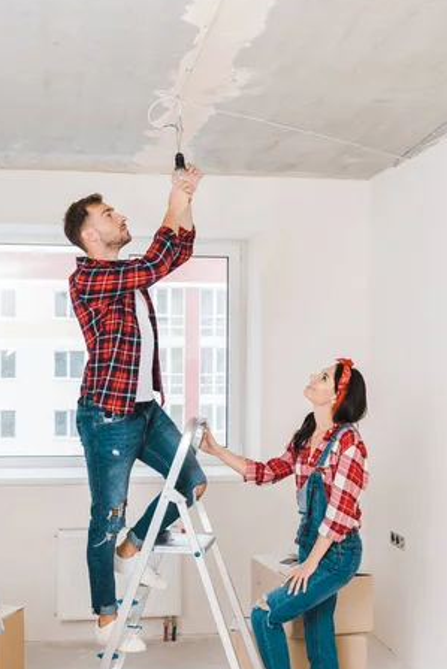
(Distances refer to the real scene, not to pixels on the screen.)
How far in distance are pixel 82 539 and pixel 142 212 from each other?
154 centimetres

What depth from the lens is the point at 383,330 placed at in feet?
14.4

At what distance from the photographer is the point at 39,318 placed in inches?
182

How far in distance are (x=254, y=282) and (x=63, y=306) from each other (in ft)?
3.10

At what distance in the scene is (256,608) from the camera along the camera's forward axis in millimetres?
3190

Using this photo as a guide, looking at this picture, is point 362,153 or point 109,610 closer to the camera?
point 109,610

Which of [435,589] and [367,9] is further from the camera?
[435,589]

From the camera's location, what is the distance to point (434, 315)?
379 cm

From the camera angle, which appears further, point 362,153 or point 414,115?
point 362,153

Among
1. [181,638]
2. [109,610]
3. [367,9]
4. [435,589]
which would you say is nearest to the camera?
[367,9]

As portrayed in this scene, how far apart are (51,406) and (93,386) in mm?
1634

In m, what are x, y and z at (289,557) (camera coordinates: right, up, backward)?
(0.25, -0.84, -3.56)

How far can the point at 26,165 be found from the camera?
4.25 metres

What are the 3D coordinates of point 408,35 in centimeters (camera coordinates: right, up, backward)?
(51, 82, -263)

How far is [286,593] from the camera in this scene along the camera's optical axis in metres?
3.09

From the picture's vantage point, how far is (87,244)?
10.4 feet

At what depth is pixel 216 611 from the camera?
9.47 ft

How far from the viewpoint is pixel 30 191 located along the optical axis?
4.37 metres

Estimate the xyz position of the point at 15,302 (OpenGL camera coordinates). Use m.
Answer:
(-1.02, 0.16, -4.62)

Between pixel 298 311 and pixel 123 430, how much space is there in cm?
171

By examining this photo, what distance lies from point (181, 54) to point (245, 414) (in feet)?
7.51

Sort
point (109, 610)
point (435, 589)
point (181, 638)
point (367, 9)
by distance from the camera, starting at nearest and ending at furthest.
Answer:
point (367, 9) < point (109, 610) < point (435, 589) < point (181, 638)

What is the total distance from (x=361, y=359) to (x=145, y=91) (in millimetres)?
1898
